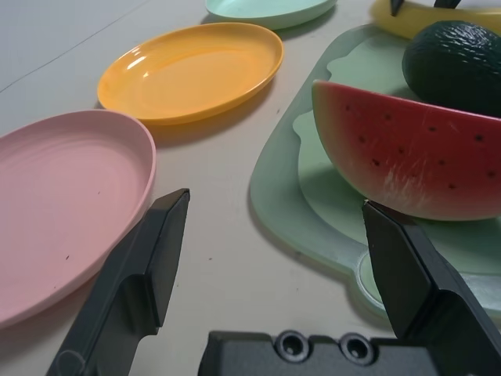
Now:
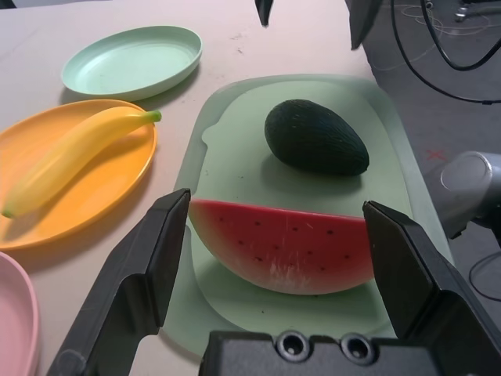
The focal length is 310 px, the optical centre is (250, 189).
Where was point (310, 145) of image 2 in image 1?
[460, 71]
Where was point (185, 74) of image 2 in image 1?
[321, 11]
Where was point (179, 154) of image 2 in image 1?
[301, 79]
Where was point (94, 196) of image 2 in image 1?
[215, 100]
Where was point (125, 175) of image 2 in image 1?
[246, 88]
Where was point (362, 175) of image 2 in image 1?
out of view
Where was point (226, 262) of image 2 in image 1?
[338, 161]
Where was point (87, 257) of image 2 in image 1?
[200, 146]
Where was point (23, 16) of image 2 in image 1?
out of view
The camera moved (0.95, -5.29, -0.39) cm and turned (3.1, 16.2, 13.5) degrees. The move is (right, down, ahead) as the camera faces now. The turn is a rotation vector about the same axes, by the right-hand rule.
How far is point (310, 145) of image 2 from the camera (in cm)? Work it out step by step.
In image 1: (460, 71)
Lens distortion: small
Corrected for the turn = (460, 71) rotated by (-3.1, -16.2, -13.5) degrees = (323, 73)
Disparity in y = 73 - 145 = -72 px
Pixels from centre = 73 - 189 = -116 px
Depth = (focal length * move down - pixels from centre * move ahead) / disparity = (310 * (-5.29) - (-116) * (-0.39)) / (-72) = (-1639.9 - 45.24) / (-72) = -1685.14 / (-72) = 23.4 cm
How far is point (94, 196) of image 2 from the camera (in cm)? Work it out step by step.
In image 1: (215, 100)
Lens distortion: small
Corrected for the turn = (215, 100) rotated by (-3.1, -16.2, -13.5) degrees = (103, 133)
Disparity in y = 133 - 196 = -63 px
Pixels from centre = 133 - 189 = -56 px
Depth = (focal length * move down - pixels from centre * move ahead) / disparity = (310 * (-5.29) - (-56) * (-0.39)) / (-63) = (-1639.9 - 21.84) / (-63) = -1661.74 / (-63) = 26.4 cm
